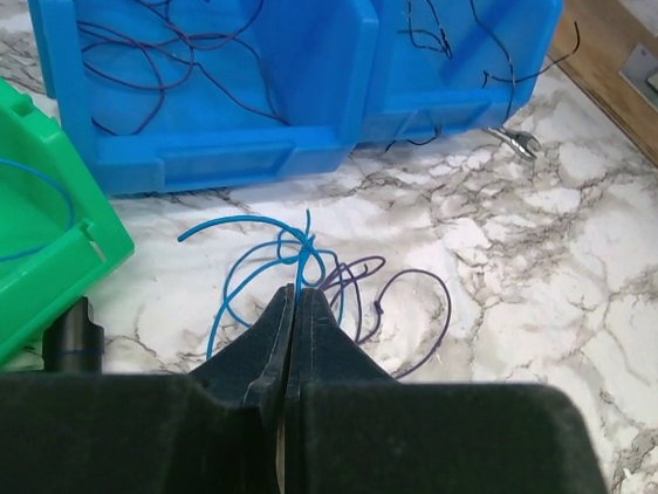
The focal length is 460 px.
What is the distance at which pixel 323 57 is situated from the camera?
262mm

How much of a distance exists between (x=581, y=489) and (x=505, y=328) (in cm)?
32.6

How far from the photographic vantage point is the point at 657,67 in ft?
1.780

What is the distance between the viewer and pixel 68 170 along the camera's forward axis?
0.598ft

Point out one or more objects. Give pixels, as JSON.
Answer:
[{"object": "thin blue wire", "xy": [308, 256]}]

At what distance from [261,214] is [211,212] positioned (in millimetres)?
32

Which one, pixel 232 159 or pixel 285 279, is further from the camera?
pixel 285 279

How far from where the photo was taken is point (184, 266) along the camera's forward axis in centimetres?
25.8

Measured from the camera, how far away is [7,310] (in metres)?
0.179

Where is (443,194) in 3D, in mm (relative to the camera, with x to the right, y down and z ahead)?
(89, -41, 361)

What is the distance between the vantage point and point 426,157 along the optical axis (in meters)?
0.370

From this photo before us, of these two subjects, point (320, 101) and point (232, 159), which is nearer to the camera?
point (232, 159)

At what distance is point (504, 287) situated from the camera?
0.348 meters

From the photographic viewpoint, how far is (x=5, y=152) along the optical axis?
0.193 meters

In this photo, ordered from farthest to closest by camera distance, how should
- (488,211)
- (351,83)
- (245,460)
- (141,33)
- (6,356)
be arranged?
(488,211) → (141,33) → (351,83) → (6,356) → (245,460)

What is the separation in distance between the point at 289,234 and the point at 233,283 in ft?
0.164

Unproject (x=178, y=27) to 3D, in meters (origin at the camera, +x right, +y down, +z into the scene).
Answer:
(-0.105, -0.153, 0.314)

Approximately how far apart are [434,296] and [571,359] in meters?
0.124
